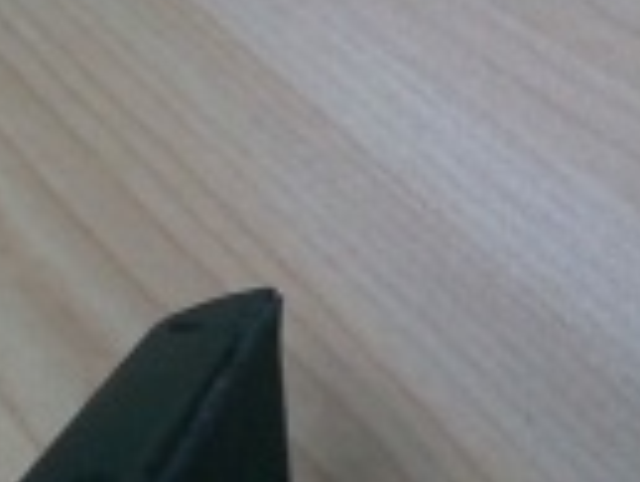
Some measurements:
Distance, the surface at (453, 27) to the surface at (96, 27) in millimetres? No need to be exact. Say it as you would aloud.
Answer:
Forty-seven millimetres.
Distance, the surface at (12, 400) to the surface at (592, 290) in millimetres? No need to be exact. Say it as you would aloud.
Answer:
Sixty-five millimetres.
Distance, the surface at (409, 380) to the surface at (295, 345) in millimetres? No need to be exact. Say it as you would aloud.
Answer:
Fourteen millimetres.
What's the depth of the surface at (235, 400) in this frame in millimetres? No need to be exact. Say it as you would aloud.
Answer:
Eighty millimetres.
Range to the surface at (295, 345) in millimetres? No need to be exact. Say it as you would aloud.
Answer:
One hundred twenty-two millimetres.
The surface at (453, 27) and the surface at (409, 380): which is further from the camera?
Answer:
The surface at (453, 27).
In terms of depth, which comes first from the camera: the surface at (96, 27) or the surface at (592, 290)?
Answer:
The surface at (592, 290).
